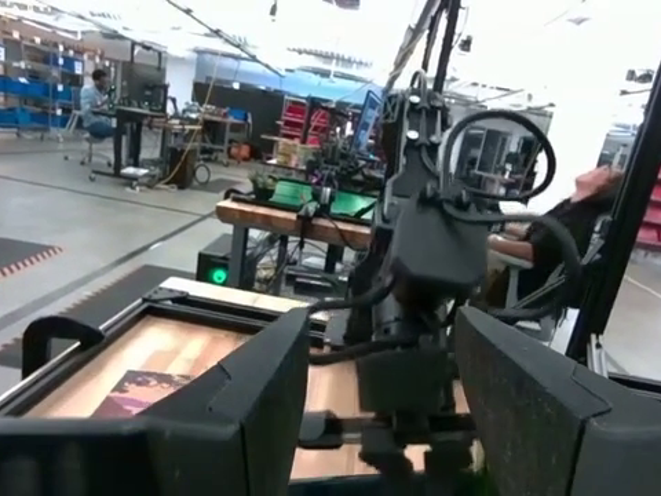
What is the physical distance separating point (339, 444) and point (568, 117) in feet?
16.94

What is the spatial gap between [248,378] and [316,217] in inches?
68.23

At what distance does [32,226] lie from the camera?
3612mm

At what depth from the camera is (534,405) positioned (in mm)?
69

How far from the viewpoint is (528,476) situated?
0.07m

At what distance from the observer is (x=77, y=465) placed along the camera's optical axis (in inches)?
1.43

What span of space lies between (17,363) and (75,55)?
4.72 m

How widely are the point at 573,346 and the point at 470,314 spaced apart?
73.0 cm

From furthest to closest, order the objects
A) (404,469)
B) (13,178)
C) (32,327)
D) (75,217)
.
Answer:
1. (13,178)
2. (75,217)
3. (32,327)
4. (404,469)

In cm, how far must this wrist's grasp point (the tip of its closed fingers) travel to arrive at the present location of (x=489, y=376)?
3.0

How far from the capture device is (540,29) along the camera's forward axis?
445.6 cm

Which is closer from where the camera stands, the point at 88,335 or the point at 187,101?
the point at 88,335

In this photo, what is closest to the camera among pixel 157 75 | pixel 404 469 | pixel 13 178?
pixel 404 469

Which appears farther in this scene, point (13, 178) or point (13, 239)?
point (13, 178)

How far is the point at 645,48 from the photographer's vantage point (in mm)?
4253

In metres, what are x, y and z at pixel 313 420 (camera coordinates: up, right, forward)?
(-0.121, -0.012, 0.310)

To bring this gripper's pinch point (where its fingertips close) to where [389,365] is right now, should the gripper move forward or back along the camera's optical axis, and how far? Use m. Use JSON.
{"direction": "forward", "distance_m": 0.180}

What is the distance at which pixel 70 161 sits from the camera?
19.127ft

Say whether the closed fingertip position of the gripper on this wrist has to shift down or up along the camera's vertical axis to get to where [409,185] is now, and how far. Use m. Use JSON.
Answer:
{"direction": "up", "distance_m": 0.078}

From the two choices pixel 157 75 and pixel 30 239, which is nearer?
pixel 30 239

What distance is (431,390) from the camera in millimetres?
287

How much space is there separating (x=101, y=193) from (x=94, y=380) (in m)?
4.96

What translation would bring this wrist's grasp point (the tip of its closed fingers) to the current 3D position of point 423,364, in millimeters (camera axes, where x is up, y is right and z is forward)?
(-56, 47, 179)

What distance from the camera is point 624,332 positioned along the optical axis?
3.28m

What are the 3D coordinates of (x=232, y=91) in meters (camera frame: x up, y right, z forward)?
(1.913, -1.200, 5.506)

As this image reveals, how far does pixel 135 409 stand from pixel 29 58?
614.4 cm

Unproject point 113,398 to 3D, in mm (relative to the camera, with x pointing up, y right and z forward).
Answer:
(-179, -256, 533)
